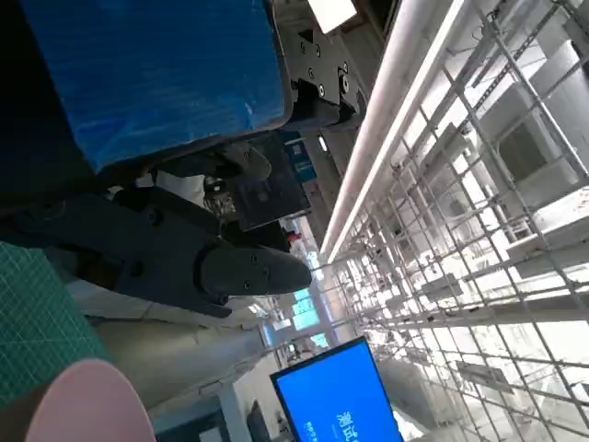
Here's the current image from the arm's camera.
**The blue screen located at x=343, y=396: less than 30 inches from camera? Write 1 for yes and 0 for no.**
0

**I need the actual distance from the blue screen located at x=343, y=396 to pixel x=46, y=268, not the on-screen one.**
Around 1.043 meters, point to point.

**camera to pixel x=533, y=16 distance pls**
2.251 meters.

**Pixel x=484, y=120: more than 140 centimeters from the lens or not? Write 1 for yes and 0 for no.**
1

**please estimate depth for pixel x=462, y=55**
Approximately 2.997 meters.

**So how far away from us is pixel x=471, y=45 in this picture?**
I'd estimate 2.873 meters.

